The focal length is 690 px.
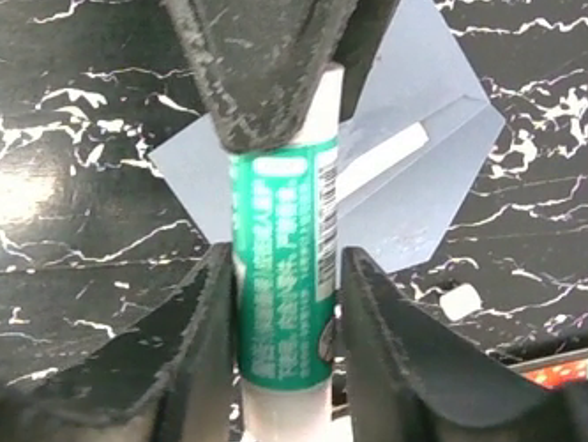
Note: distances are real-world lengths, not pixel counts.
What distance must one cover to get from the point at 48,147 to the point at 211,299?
1.095 ft

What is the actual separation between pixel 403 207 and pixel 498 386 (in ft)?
1.321

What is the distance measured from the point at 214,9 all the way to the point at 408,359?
2.26 inches

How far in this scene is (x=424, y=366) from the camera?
8.4 centimetres

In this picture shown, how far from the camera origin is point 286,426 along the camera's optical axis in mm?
135

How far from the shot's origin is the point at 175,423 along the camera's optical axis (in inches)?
2.76

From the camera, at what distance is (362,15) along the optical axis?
0.117 meters

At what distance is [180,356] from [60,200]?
354 millimetres

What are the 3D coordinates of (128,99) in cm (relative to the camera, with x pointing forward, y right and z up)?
(42.0, -10.2, 7.4)

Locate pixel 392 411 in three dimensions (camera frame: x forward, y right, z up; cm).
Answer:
(6.5, 0.9, -1.7)

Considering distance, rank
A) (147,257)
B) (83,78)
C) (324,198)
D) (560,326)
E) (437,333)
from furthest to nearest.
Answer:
(560,326) → (147,257) → (83,78) → (324,198) → (437,333)

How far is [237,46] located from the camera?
10.3 centimetres

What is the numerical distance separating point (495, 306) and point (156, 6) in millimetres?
324

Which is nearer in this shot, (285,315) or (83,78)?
(285,315)

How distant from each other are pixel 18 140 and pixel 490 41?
32.4cm

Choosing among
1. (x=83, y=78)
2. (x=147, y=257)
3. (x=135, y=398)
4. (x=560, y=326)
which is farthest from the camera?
(x=560, y=326)

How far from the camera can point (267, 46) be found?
0.102 m

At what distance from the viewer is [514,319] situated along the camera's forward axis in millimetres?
529

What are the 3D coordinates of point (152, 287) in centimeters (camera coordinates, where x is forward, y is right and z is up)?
(44.3, -9.0, -4.1)

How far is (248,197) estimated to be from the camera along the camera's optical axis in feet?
0.389

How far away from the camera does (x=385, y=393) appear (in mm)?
74

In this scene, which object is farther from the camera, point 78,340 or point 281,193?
point 78,340

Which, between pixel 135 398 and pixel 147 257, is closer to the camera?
pixel 135 398
